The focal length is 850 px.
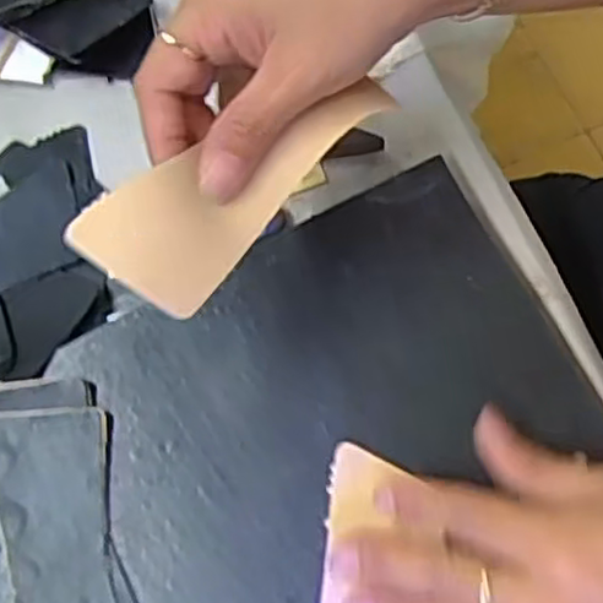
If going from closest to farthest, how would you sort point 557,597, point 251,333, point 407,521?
point 557,597, point 407,521, point 251,333

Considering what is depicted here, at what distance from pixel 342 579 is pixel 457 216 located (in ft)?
0.52

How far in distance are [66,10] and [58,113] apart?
2.13 inches

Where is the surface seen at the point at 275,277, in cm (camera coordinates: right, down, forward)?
(-1.1, -1.3, 38.8)

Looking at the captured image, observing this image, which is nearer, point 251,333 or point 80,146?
point 251,333

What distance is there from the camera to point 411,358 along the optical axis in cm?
38.0

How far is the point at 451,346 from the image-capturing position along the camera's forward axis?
0.38 meters

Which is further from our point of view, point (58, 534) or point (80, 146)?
point (80, 146)

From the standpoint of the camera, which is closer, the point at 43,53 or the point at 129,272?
the point at 129,272

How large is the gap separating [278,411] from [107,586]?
92 millimetres

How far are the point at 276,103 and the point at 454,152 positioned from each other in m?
0.15

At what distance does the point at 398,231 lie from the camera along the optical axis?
1.278 ft

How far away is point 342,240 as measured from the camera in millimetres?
390

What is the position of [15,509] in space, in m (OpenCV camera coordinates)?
(-0.114, 0.080, 0.376)

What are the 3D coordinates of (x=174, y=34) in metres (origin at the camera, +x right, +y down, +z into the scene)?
(-0.044, -0.093, 0.288)

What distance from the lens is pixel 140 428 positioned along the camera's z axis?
38.2 centimetres

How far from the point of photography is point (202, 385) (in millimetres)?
383

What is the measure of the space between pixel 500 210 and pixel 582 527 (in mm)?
168

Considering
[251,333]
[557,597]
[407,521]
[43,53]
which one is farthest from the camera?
[43,53]

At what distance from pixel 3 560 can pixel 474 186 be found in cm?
26.1

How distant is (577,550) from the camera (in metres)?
0.29

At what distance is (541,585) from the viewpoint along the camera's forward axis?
0.29 meters

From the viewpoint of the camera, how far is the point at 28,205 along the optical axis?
420 millimetres
